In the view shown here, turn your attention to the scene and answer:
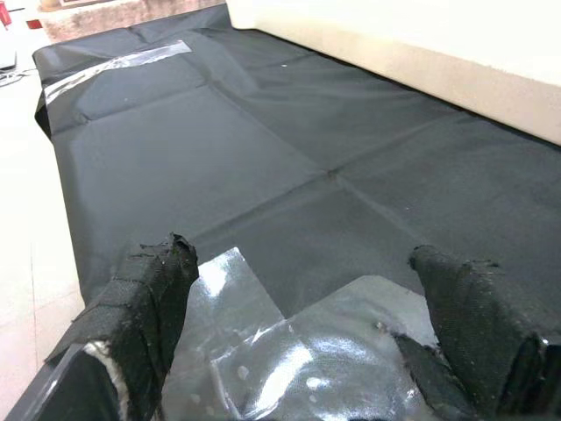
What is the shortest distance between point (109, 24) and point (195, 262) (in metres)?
0.94

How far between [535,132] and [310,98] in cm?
16.4

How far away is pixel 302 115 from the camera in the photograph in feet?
0.94

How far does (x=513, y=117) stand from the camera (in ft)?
0.74

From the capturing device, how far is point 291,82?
0.33m

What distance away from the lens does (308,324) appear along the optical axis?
0.14 metres

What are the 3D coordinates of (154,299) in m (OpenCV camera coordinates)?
(-0.026, 0.018, 0.073)

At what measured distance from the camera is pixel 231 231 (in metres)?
0.20

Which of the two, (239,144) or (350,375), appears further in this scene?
(239,144)

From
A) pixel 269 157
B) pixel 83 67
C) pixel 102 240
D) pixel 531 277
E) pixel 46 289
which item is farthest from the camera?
pixel 46 289

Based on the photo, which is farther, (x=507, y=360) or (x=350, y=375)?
(x=350, y=375)

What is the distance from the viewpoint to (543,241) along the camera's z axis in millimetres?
166

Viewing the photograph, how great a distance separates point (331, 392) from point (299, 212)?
0.10 metres

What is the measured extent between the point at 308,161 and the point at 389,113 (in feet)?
0.27

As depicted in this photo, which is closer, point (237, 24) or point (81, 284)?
point (81, 284)

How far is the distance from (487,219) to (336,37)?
0.25 meters

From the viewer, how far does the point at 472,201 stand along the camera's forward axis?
0.627ft

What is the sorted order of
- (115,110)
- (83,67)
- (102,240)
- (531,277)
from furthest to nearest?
(83,67) > (115,110) > (102,240) > (531,277)

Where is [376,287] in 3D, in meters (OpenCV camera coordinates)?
(0.041, 0.033, 0.157)

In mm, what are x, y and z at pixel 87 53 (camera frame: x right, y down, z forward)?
(-257, -206, 461)

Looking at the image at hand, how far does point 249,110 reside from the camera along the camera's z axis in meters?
0.30

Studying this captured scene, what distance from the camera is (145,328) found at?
2.70 inches
